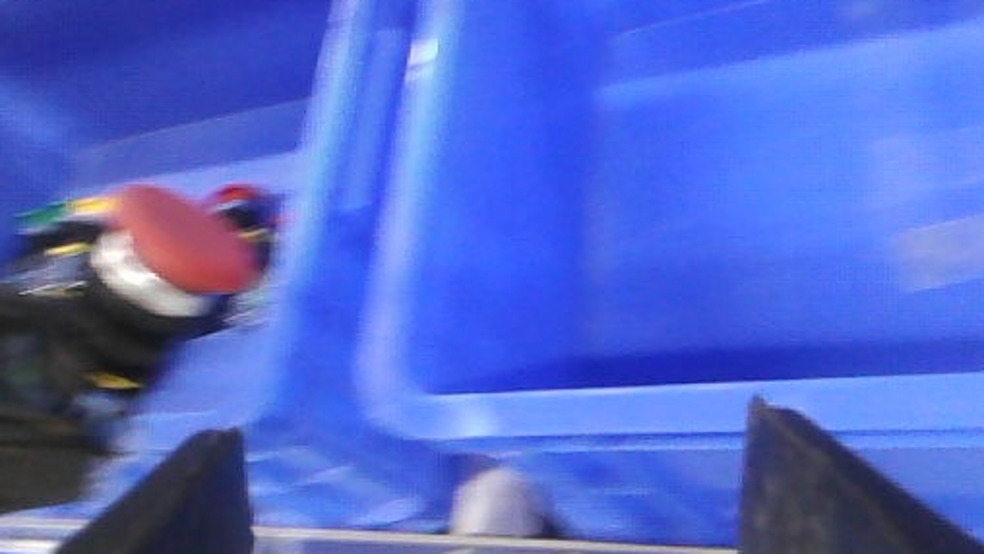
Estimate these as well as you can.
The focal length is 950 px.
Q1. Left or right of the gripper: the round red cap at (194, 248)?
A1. left

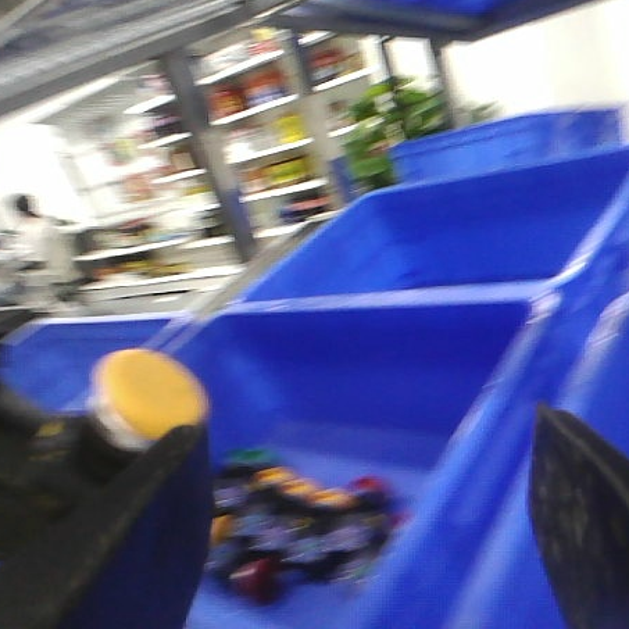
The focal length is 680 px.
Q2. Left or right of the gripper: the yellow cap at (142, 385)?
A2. left

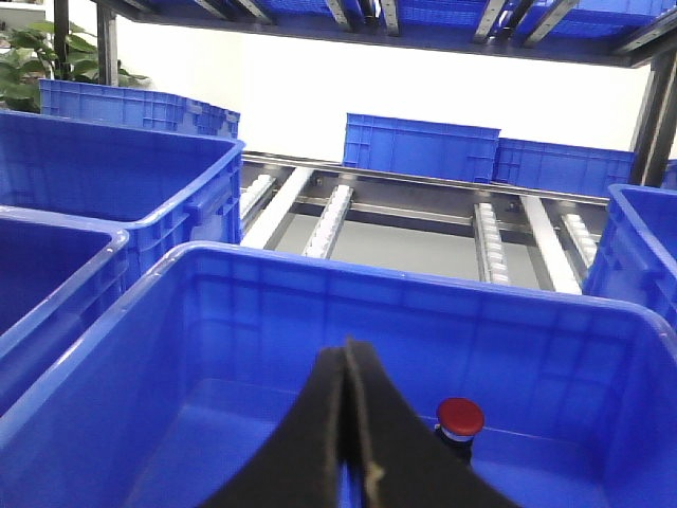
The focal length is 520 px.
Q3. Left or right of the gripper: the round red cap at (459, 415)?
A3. right

